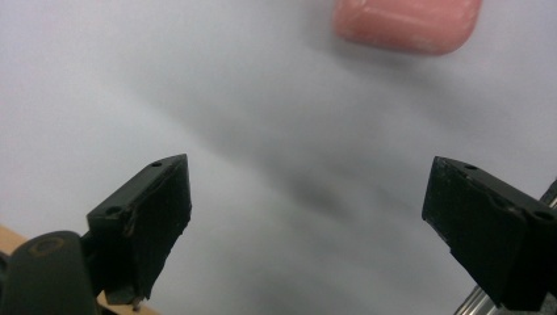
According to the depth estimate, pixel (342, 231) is 148 mm from the camera.
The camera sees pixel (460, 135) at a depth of 139 mm.
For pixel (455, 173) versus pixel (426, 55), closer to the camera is pixel (455, 173).
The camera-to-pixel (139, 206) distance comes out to 63 mm.
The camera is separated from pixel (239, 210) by 147 mm.
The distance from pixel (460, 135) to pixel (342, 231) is 75 mm.
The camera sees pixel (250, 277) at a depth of 153 mm.
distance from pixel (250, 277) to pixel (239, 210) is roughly 38 mm
